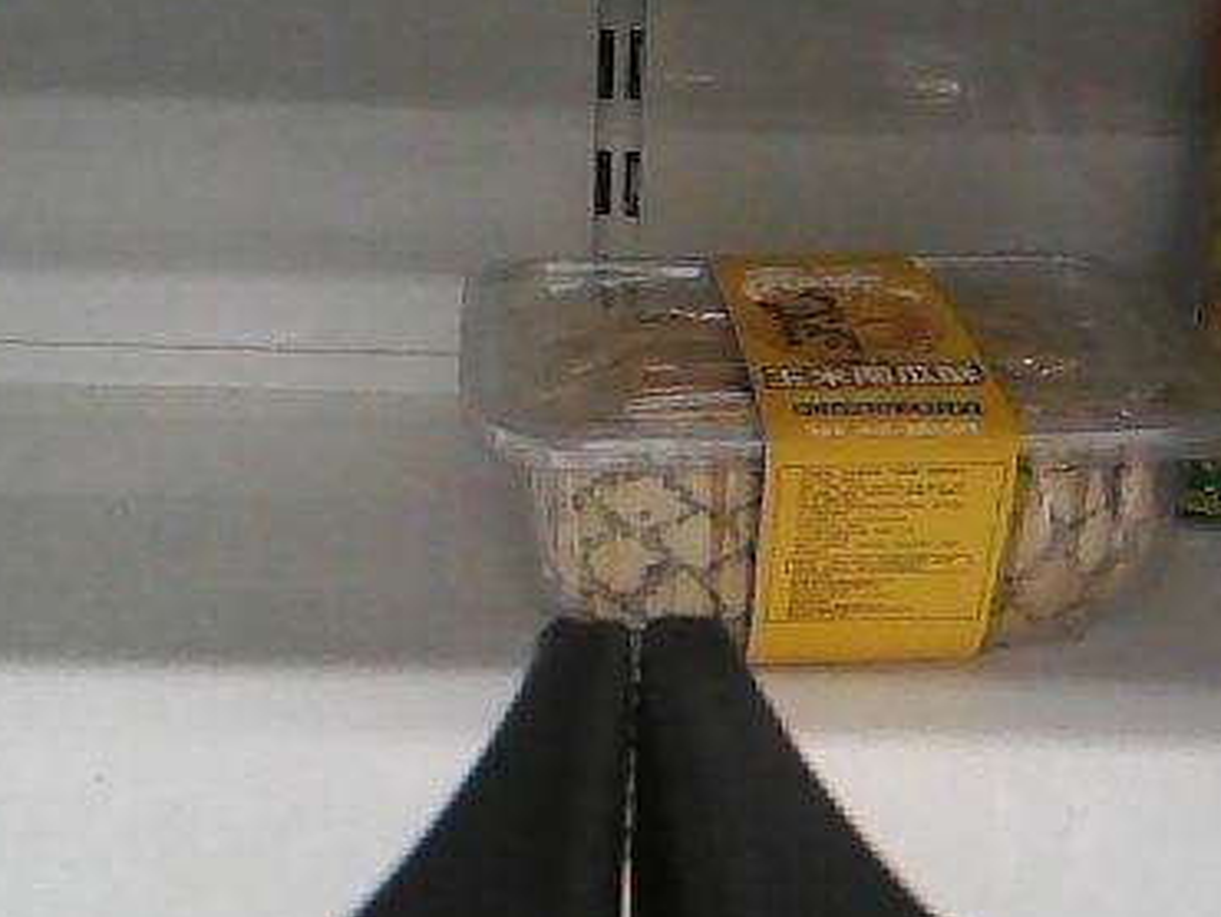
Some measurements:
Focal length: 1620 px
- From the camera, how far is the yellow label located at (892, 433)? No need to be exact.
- 46 centimeters
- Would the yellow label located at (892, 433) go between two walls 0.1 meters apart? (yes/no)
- yes
